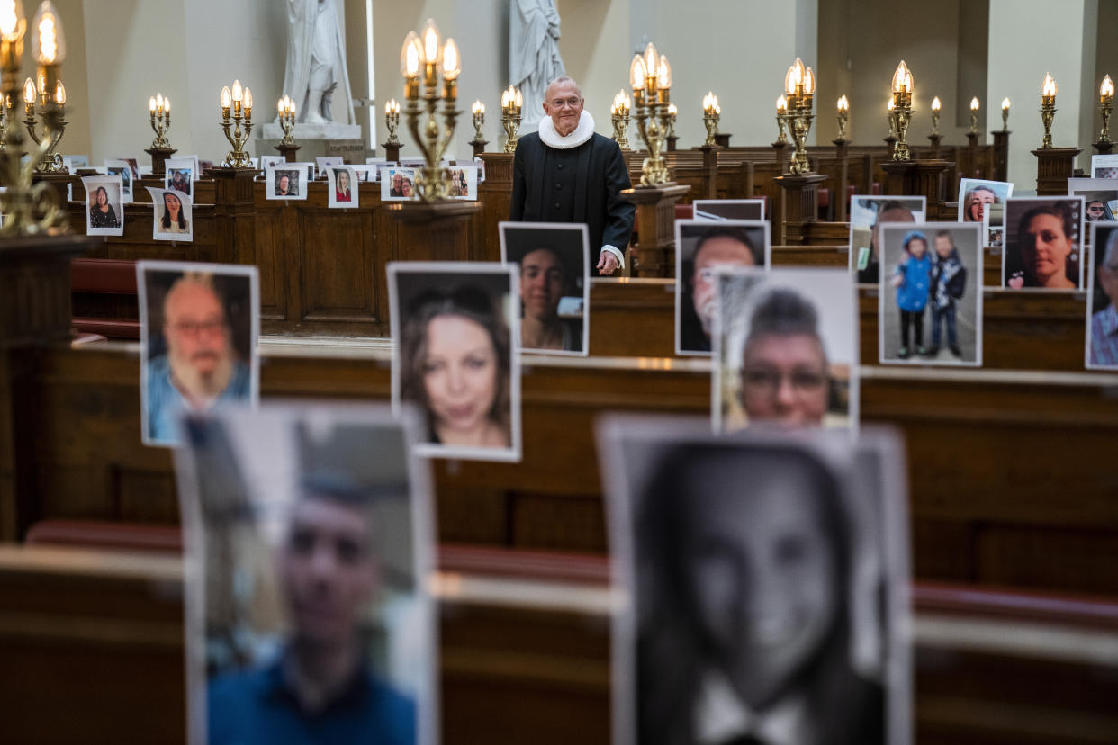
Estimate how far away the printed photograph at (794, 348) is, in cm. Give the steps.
Edge pixels: (783, 268), (783, 425)
Actual span ≈ 27.7 cm
Apparent span = 425 - 268 = 157 px
Focal length ≈ 1230 px
Depth = focal length · actual span / apparent span = 1230 · 27.7 / 157 = 217.0 cm
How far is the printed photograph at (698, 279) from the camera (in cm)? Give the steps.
Edge pixels: (707, 221), (707, 355)
Actual span ≈ 37.5 cm
Apparent span = 355 - 221 = 134 px
Depth = focal length · actual span / apparent span = 1230 · 37.5 / 134 = 344.2 cm
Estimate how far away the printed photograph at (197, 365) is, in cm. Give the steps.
Edge pixels: (174, 261), (174, 446)
Actual span ≈ 38.3 cm
Apparent span = 446 - 261 = 185 px
Depth = focal length · actual span / apparent span = 1230 · 38.3 / 185 = 254.6 cm
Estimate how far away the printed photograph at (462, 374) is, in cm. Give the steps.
Edge pixels: (453, 261), (456, 458)
Actual span ≈ 37.6 cm
Apparent span = √((456 - 453)² + (458 - 261)²) = 197 px
Depth = focal length · actual span / apparent span = 1230 · 37.6 / 197 = 234.8 cm
